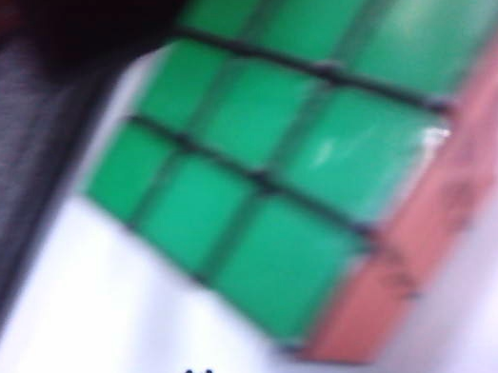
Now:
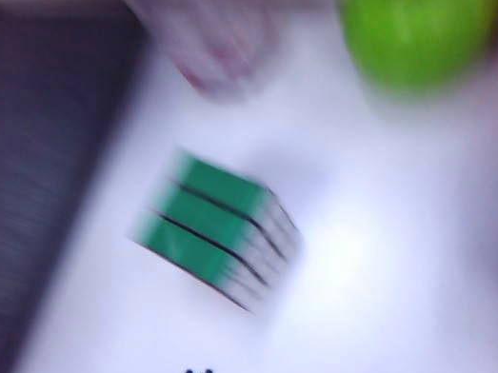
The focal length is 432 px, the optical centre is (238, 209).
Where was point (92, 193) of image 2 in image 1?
[106, 110]
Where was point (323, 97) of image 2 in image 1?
out of view
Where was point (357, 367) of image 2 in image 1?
out of view
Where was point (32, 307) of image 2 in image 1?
[3, 311]
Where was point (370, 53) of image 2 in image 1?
out of view
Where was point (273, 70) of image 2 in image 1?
out of view
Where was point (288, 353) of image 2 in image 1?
out of view
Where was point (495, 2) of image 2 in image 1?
out of view
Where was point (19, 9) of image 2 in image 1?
out of view
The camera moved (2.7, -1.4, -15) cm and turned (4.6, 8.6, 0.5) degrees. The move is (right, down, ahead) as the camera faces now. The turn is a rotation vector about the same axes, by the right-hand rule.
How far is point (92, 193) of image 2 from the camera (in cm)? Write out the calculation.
Same point in image 1: (106, 110)
Lens distortion: small
Without the rotation = (106, 110) rotated by (-4.6, -8.6, -0.5) degrees = (33, 143)
Disparity in x = 33 - 92 = -59 px
Pixels from centre = 33 - 238 = -205 px
Depth = (focal length * move right - pixels from centre * move ahead) / disparity = (432 * 2.7 - (-205) * (-15)) / (-59) = (1166.4 - 3075) / (-59) = -1908.6 / (-59) = 32.3 cm
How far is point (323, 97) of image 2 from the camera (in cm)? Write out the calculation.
Same point in image 1: out of view, so can't triangulate
Depth ~ 27.7 cm
